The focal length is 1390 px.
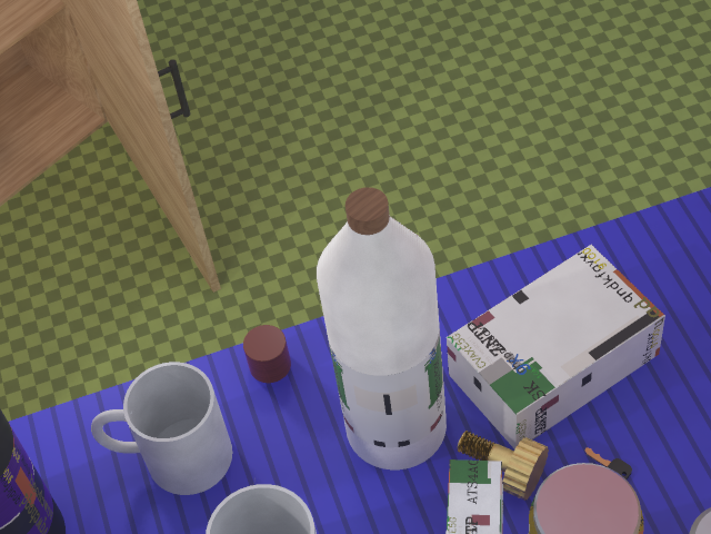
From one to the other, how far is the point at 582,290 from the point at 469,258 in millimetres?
1043

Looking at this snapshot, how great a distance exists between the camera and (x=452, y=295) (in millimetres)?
1292

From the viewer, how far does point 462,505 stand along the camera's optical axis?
96.7 centimetres

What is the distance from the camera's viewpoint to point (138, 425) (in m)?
1.178

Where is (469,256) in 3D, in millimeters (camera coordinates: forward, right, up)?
(2252, 184, 17)

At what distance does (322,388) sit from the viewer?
124.6 centimetres

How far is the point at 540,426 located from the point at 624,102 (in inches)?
52.39

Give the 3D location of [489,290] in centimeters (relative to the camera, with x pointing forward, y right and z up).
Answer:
(129.2, 12.4, -2.2)

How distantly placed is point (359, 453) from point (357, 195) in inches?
12.09

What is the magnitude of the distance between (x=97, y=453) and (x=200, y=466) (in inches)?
4.62

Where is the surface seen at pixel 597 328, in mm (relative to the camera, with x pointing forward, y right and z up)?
(1183, 204, -52)

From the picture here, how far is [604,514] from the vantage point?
3.322ft

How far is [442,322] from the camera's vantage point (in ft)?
4.187

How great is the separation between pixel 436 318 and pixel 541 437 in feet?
0.656

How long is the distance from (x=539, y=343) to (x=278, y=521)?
0.870ft

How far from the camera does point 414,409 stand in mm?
1119

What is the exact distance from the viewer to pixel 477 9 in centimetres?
257.9

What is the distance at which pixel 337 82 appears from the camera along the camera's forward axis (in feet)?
8.210
